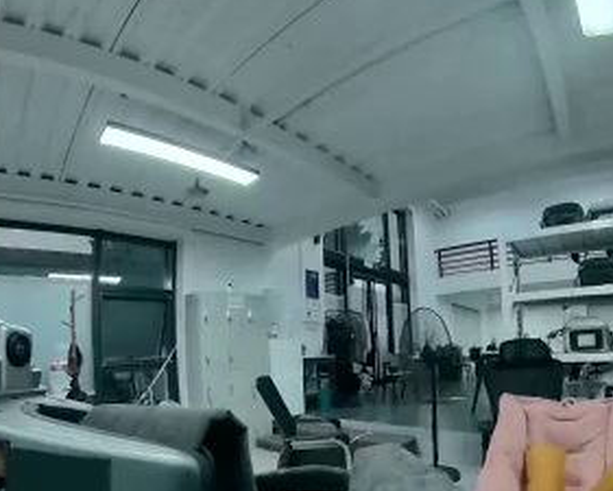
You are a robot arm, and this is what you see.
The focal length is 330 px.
<question>distance from camera to the pink armchair? Roughly is fine.</question>
<answer>0.9 metres</answer>
<question>Guess how far the spot at (463,125) is from the lens. Roughly is fine.</question>
<answer>2.7 metres</answer>
